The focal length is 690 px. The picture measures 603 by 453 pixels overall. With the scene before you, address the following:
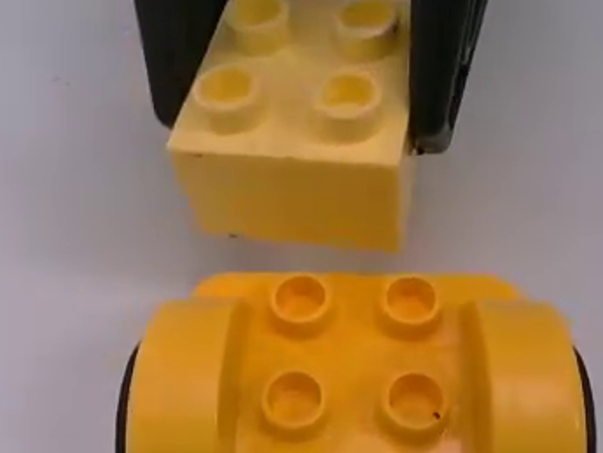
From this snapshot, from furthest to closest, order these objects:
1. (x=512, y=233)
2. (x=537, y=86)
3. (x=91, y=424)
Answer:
(x=537, y=86) > (x=512, y=233) > (x=91, y=424)

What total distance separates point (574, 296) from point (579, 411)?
0.159ft

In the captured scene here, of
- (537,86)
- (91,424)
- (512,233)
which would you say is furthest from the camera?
(537,86)

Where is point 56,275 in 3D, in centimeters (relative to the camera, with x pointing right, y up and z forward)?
(-4.7, -1.0, 13.3)

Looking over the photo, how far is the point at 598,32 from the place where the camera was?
0.17 meters

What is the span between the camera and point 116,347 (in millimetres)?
122

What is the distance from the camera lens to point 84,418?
114 mm

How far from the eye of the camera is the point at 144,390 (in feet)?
0.27

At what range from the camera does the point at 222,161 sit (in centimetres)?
9.8

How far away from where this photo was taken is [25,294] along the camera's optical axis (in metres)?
0.13

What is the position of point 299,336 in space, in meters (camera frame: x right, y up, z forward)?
(0.000, -0.016, 0.096)

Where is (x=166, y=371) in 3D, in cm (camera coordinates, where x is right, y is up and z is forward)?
(-1.6, -1.8, 8.3)

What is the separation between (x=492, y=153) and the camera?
0.484 feet

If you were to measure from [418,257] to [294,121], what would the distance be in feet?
0.15

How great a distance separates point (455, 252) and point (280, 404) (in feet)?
0.18

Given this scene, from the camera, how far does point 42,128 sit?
0.16 m

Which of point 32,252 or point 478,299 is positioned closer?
point 478,299

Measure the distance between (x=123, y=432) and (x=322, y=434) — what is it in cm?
2.5

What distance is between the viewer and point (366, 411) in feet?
0.29

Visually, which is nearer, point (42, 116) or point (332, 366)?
point (332, 366)

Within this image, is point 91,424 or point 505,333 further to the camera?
point 91,424

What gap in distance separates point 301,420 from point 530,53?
0.12m

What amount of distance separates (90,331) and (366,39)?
0.229ft
